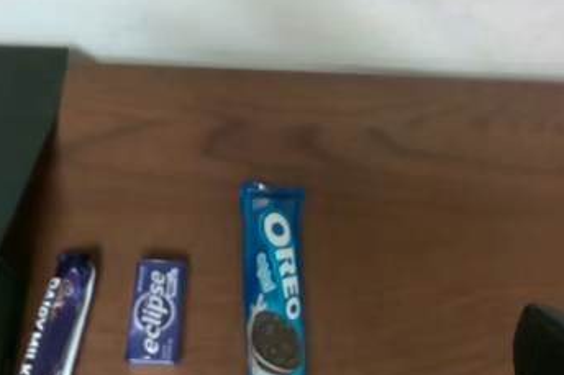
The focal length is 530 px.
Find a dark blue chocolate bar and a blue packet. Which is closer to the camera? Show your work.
Dark blue chocolate bar: at (46, 367), depth ≈ 38.4 cm
Blue packet: at (272, 205), depth ≈ 45.0 cm
Compare the depths: 38.4 < 45.0
Closer to the camera: dark blue chocolate bar
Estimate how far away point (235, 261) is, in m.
0.459
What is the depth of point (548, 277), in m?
0.479
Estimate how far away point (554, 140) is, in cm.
55.2
